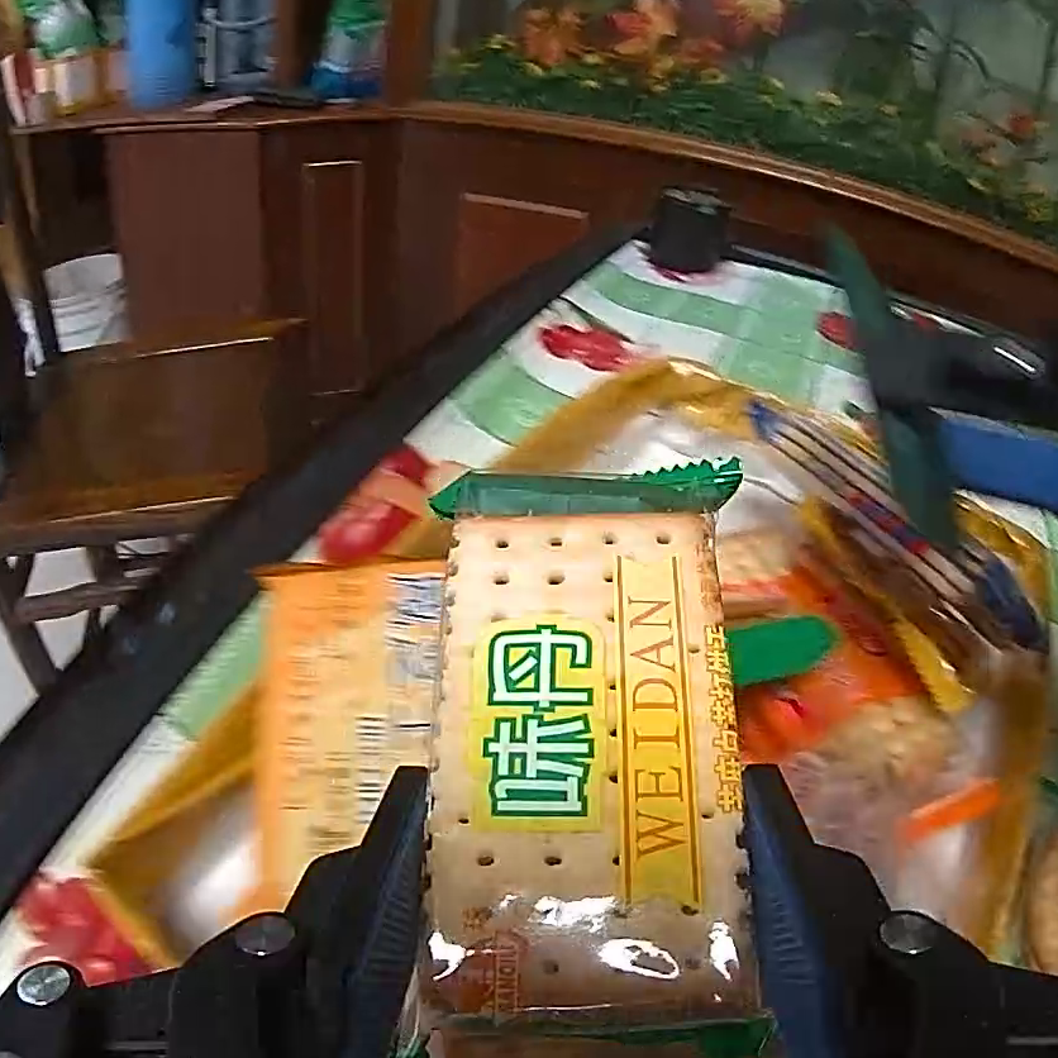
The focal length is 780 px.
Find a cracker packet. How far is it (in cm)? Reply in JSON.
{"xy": [584, 862], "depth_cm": 9.8}
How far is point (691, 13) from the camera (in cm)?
98.2
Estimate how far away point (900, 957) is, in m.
0.070
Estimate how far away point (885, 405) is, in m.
0.149
